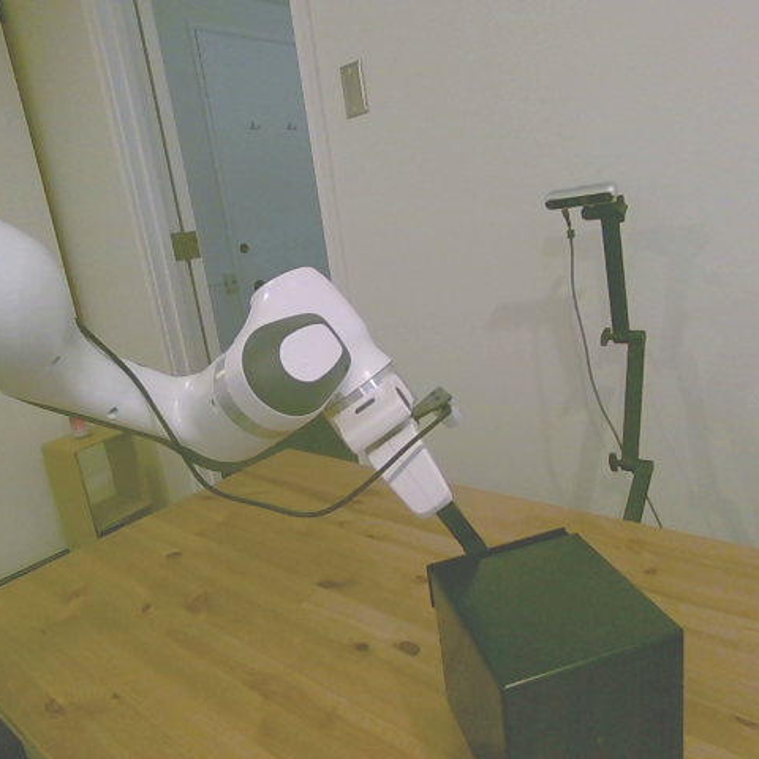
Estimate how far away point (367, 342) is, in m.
0.603
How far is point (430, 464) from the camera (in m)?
0.535
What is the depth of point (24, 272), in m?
0.394
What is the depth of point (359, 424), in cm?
55.2
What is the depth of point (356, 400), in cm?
58.3
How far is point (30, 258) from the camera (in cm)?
40.2
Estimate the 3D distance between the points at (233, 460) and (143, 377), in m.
0.111
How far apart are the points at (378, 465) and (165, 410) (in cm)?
19.9
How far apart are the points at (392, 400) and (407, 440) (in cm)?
3.8
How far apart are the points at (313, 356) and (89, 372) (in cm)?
18.4
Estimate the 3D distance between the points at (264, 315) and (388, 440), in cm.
15.6
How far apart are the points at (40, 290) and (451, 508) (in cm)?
40.8
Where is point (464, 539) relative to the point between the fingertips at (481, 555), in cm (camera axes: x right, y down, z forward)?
-2.0, -2.0, -1.5
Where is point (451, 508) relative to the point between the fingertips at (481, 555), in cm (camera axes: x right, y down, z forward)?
-3.4, -5.4, -2.4
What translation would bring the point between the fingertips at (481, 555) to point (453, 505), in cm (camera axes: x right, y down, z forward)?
-3.2, -5.8, -2.5
